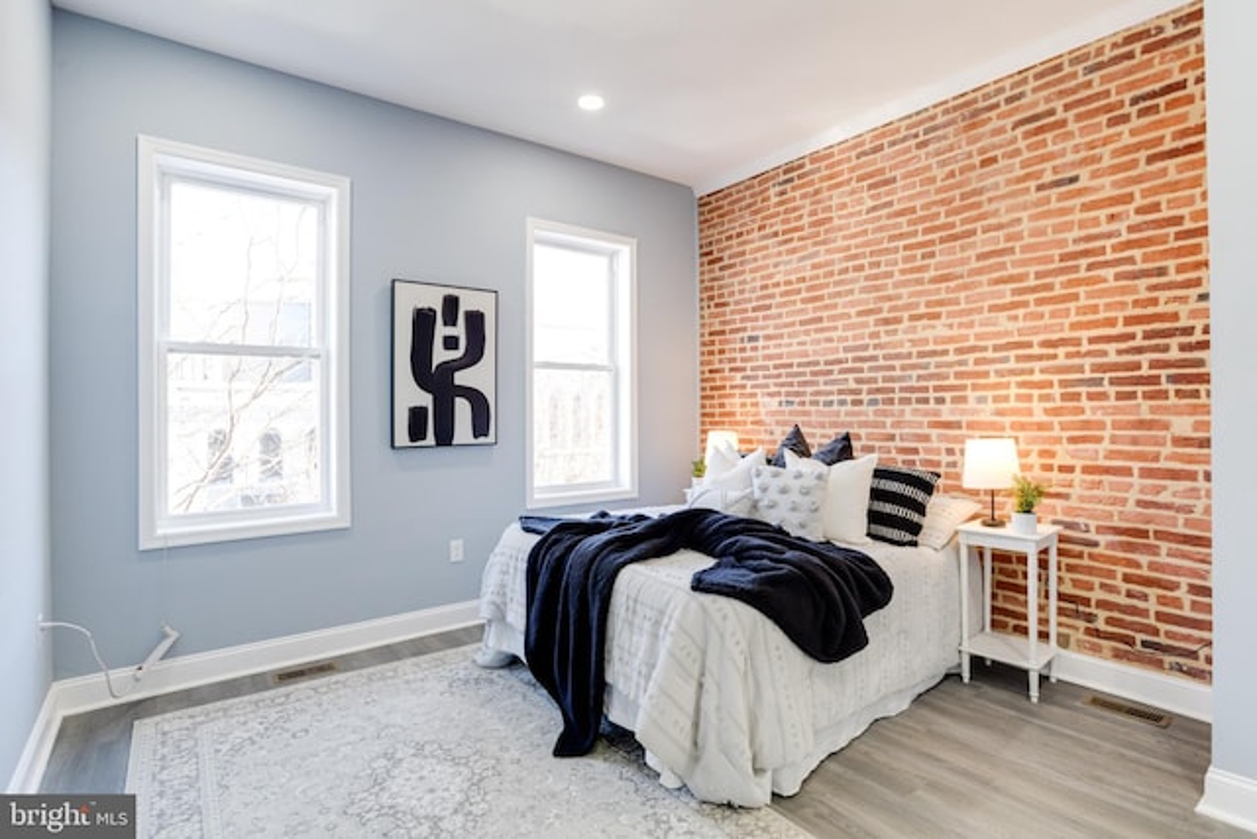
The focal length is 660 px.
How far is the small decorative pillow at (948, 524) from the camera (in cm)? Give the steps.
Opposite edges: (954, 496), (940, 551)
Real span ≈ 27.4 cm
Apparent span = √((954 - 940)² + (551 - 496)²) = 57 px
Distance from the camera = focal length · real span / apparent span = 660 · 27.4 / 57 = 317.3 cm
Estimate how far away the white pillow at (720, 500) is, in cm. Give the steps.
Opposite edges: (688, 502), (753, 503)
Real span ≈ 30.9 cm
Apparent span = √((753 - 688)² + (503 - 502)²) = 65 px
Distance from the camera = focal length · real span / apparent span = 660 · 30.9 / 65 = 313.8 cm
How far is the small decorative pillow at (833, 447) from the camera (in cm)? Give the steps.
Opposite edges: (810, 457), (853, 444)
Real span ≈ 23.6 cm
Apparent span = √((853 - 810)² + (457 - 444)²) = 45 px
Distance from the camera = focal length · real span / apparent span = 660 · 23.6 / 45 = 346.1 cm
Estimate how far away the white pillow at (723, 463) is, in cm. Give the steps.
Opposite edges: (709, 441), (709, 482)
Real span ≈ 23.3 cm
Apparent span = 482 - 441 = 41 px
Distance from the camera = focal length · real span / apparent span = 660 · 23.3 / 41 = 375.1 cm
